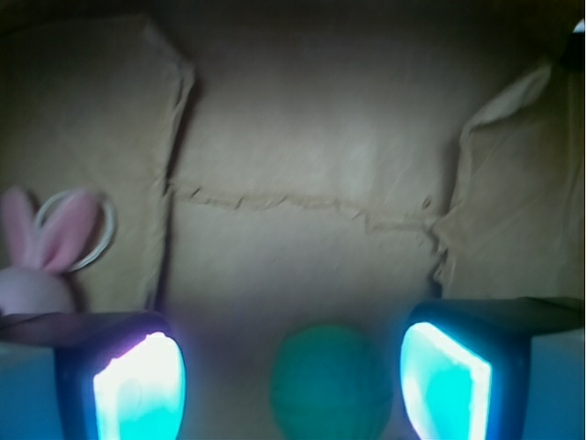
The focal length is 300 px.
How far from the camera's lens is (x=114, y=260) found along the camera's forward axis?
0.11 m

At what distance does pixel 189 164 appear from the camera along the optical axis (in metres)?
0.11

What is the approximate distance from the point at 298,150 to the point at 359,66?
38mm

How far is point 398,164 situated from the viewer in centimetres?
10.9

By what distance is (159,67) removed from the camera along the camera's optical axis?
10.3 cm

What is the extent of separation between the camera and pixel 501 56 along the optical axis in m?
0.10

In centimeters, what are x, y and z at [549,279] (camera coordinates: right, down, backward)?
(10.6, 2.1, -10.9)

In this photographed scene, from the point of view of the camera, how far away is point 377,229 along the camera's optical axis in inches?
4.34

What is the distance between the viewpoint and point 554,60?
0.325ft

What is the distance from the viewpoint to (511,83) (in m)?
0.10

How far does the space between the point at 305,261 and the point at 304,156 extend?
0.04m

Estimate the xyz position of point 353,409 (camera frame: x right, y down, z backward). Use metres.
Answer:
(0.020, 0.050, -0.079)

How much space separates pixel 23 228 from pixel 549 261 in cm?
19.5

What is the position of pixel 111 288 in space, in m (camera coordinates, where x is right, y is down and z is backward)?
(-0.060, 0.023, -0.107)

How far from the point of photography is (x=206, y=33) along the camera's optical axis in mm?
106

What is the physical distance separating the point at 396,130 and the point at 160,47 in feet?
0.29

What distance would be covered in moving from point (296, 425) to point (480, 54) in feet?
0.46

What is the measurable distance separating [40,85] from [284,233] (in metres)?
0.11
